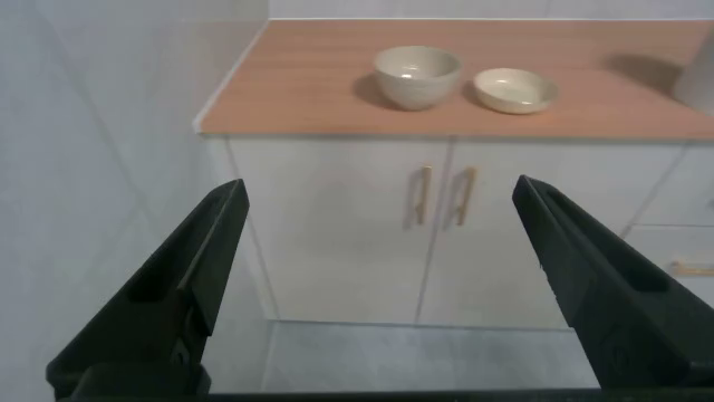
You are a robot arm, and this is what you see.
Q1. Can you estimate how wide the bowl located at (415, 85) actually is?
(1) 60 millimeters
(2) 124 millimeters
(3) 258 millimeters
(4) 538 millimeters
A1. 2

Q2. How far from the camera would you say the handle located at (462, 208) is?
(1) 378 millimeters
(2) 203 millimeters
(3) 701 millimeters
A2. 3

